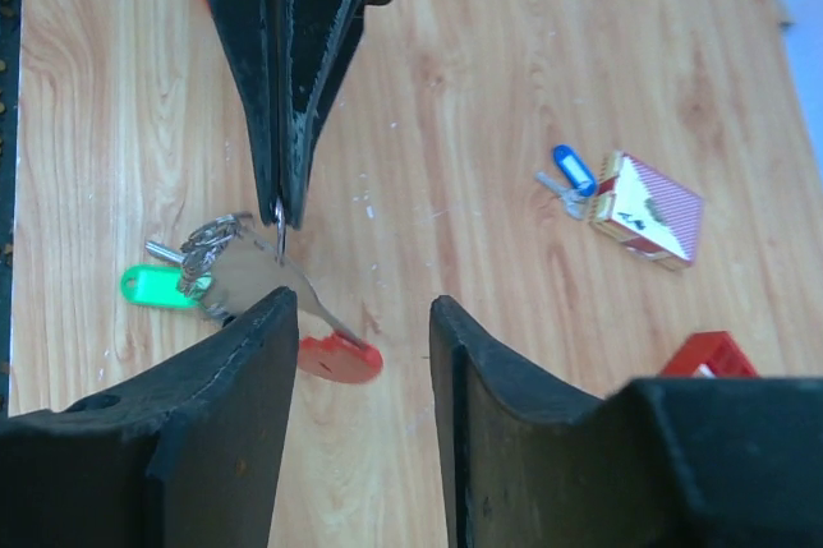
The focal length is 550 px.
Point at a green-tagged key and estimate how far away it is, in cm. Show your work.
Pixel: (151, 280)
Edges: (156, 307), (161, 266)
Size in the image = √((161 - 156)² + (307 - 266)²) = 41 px
Actual size ≈ 2.3 cm
Distance from the camera = focal length × actual size / size in the image = 550 × 2.3 / 41 = 30.9 cm
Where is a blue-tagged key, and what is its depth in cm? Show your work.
Pixel: (583, 183)
Edges: (557, 145), (592, 194)
Size in the image = √((592 - 557)² + (194 - 145)²) = 60 px
Actual size ≈ 4.9 cm
Distance from the camera = focal length × actual size / size in the image = 550 × 4.9 / 60 = 44.9 cm
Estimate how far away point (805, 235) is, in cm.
52.9
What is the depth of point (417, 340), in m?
0.369
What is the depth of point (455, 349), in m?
0.099
